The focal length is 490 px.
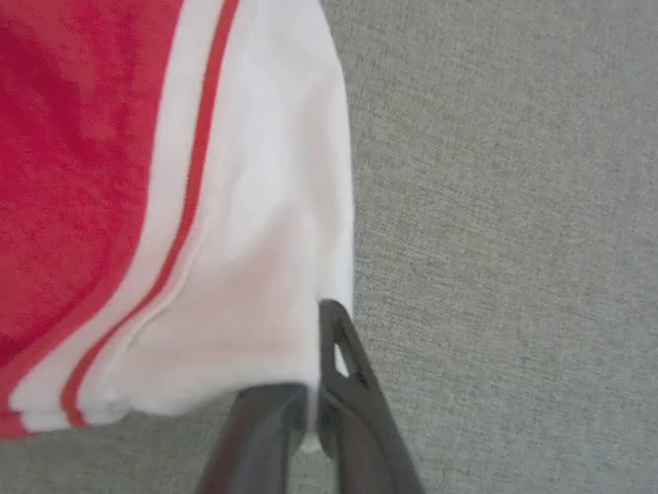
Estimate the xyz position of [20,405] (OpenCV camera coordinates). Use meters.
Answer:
(-0.069, 0.036, 0.102)

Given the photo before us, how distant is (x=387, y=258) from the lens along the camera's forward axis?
0.148 m

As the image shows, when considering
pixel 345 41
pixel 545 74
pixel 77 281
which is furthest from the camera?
pixel 545 74

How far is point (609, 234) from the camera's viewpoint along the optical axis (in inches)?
6.99

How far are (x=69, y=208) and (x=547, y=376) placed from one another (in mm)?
154

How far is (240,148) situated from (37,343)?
7.1cm

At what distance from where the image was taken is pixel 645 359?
0.580ft

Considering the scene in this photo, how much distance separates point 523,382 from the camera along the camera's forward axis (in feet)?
0.523

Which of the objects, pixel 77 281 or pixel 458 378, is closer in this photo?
pixel 77 281

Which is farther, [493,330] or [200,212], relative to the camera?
[493,330]

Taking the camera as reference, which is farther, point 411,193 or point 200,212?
point 411,193

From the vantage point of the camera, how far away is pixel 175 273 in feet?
0.395

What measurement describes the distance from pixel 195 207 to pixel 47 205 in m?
0.038

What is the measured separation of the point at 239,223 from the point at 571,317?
0.382 feet

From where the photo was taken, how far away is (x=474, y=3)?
172 mm

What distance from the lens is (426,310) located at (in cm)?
15.0

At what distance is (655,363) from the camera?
0.584 ft

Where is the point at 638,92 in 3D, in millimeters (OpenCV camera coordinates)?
(117, -59, 193)

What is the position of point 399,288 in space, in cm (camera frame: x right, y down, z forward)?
(2.1, 1.3, 14.8)

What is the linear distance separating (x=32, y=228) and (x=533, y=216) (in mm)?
151

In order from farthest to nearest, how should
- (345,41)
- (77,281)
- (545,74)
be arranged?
1. (545,74)
2. (345,41)
3. (77,281)

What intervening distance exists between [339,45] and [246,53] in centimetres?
3.0

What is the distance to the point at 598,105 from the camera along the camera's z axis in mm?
184
